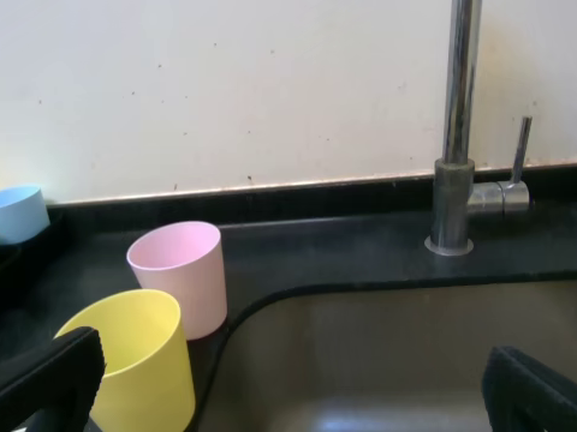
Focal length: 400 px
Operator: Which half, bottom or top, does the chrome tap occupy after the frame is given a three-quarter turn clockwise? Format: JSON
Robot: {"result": "top"}
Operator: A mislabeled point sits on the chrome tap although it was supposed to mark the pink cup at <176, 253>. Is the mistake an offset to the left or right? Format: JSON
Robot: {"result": "right"}
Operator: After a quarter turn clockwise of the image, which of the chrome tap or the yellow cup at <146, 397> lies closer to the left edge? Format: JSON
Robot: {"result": "the yellow cup"}
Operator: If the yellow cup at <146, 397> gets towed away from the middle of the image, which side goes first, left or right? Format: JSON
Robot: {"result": "left"}
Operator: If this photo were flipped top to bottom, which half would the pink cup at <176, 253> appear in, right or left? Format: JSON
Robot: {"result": "left"}
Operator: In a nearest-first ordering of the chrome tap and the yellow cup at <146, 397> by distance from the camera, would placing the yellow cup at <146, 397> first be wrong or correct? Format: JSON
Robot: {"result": "correct"}
